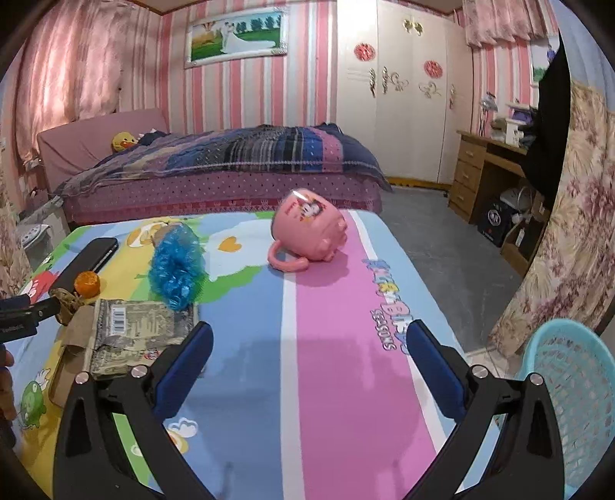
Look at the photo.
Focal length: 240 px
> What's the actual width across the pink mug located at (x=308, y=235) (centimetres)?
About 8.7 centimetres across.
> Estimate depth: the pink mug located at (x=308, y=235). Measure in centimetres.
26.0 centimetres.
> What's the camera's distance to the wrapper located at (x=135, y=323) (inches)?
Approximately 7.2 inches.
